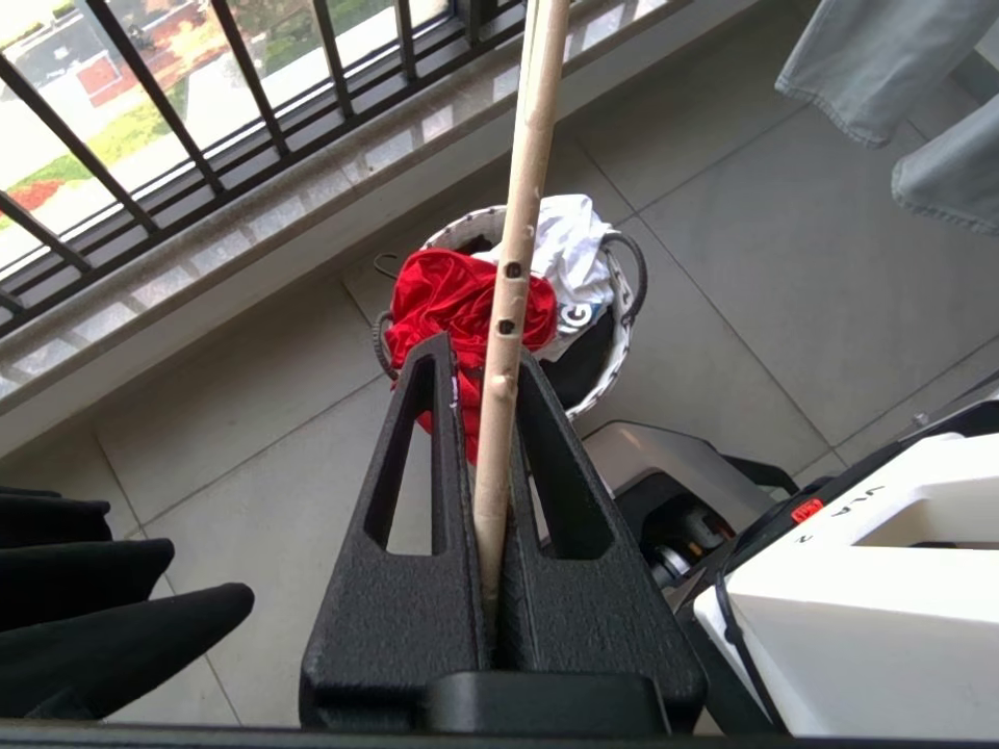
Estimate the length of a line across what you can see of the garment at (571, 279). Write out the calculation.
True span ≈ 22.8 cm
Edge pixels: (569, 195), (573, 340)
Span in the image = √((573 - 569)² + (340 - 195)²) = 145 px
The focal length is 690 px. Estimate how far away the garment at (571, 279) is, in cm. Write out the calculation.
Depth = focal length × true span / span in the image = 690 × 22.8 / 145 = 108.5 cm
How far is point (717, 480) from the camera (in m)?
1.06
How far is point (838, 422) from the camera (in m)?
1.32
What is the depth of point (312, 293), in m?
1.44
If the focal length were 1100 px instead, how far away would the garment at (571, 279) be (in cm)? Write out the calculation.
Depth = focal length × true span / span in the image = 1100 × 22.8 / 145 = 173.0 cm
